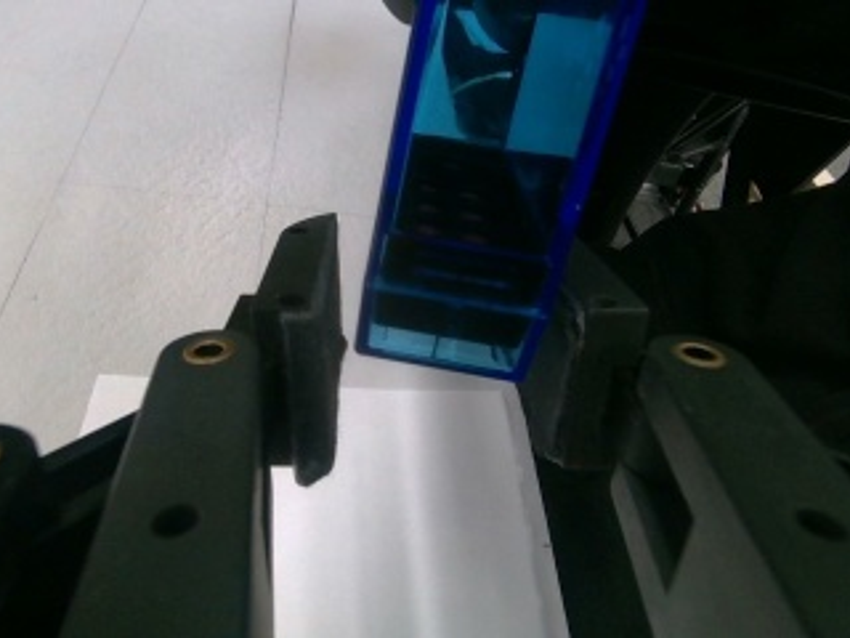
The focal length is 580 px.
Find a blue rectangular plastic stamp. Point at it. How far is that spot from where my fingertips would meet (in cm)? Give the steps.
Where the fingertips would meet: pixel (408, 294), depth ≈ 10.8 cm
Blue rectangular plastic stamp: pixel (516, 62), depth ≈ 7.8 cm
Ahead = object depth − fingertip depth = 7.8 − 10.8 = -3.0 cm
Right of the fingertips ≈ 1.3 cm
Down from the fingertips ≈ -3.0 cm
Total distance = √(ahead² + right² + down²) = √((-3.0)² + 1.3² + (-3.0)²) = 4.4 cm
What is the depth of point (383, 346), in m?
0.10
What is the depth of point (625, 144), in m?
0.40
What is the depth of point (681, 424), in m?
0.06
